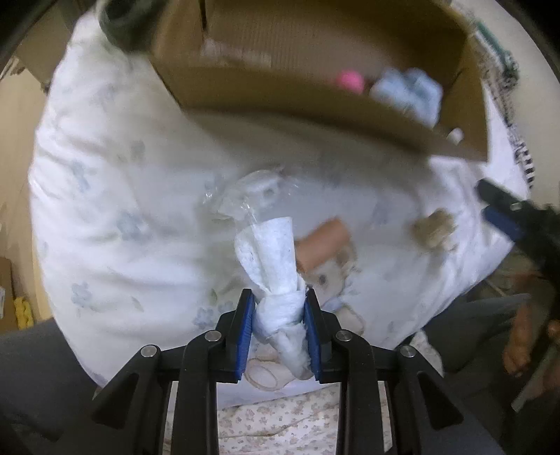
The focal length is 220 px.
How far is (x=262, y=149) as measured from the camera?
0.155 meters

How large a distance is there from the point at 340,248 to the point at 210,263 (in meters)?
0.104

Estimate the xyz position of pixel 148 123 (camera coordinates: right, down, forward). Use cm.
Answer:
(-10.3, -9.1, 13.0)

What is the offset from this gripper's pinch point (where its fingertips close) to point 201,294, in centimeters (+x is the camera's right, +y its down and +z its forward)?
(-5.4, 0.5, 1.3)

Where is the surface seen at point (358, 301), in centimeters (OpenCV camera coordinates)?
(7.2, 5.7, 17.8)

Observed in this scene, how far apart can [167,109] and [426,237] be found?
0.279 meters

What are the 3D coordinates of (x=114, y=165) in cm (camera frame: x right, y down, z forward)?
(-12.7, -5.7, 12.5)

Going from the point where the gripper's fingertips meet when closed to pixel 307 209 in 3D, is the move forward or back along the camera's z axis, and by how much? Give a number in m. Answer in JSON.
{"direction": "forward", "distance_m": 0.037}

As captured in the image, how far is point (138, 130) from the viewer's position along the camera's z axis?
129 millimetres

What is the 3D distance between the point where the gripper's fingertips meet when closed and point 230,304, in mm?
41

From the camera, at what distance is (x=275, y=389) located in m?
0.156

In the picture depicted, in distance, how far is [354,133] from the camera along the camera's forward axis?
171 mm

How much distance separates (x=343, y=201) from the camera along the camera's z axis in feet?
0.580

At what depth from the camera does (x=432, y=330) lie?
0.702 ft

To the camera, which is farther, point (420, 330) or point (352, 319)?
point (420, 330)

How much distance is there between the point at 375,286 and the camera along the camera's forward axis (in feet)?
0.602

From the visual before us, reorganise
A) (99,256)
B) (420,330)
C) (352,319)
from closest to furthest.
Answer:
(99,256), (352,319), (420,330)

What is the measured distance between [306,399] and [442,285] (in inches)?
8.51

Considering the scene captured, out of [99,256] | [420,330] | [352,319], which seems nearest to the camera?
[99,256]

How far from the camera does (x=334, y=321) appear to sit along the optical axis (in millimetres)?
91

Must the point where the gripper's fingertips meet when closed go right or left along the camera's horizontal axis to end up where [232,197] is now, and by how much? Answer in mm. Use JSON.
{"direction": "left", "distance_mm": 32}

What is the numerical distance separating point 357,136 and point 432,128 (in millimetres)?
77

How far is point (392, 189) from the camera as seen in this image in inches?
7.53

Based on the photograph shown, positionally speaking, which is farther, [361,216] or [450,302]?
[450,302]

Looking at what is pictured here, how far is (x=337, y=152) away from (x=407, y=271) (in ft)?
0.462

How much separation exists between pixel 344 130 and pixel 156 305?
0.209 metres

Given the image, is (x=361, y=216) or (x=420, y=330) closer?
(x=361, y=216)
